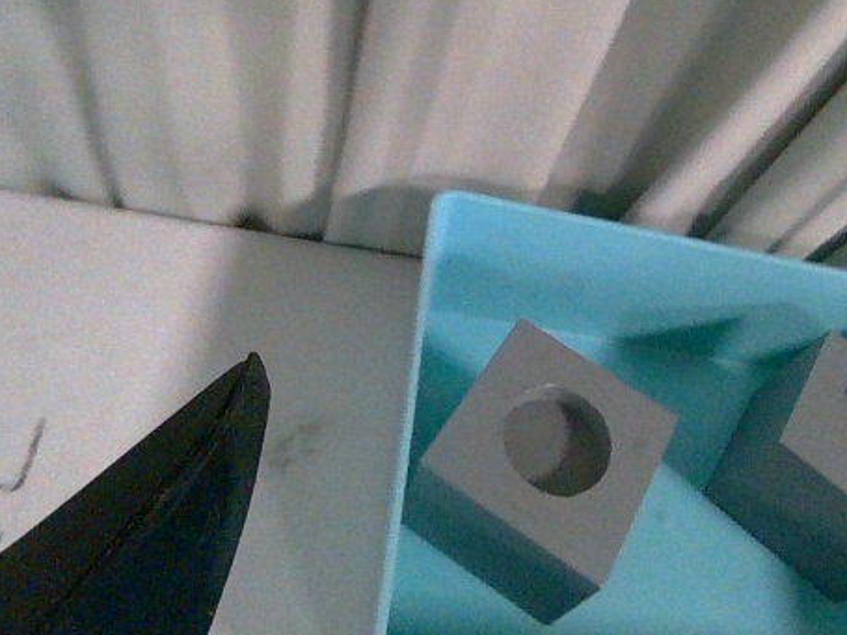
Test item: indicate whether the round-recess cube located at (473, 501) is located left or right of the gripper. left
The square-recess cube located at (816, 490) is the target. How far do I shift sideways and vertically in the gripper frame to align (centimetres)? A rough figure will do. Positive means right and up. [+15, -23]
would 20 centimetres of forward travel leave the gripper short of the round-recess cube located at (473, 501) No.
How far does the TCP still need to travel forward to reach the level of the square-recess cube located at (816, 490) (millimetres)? 164
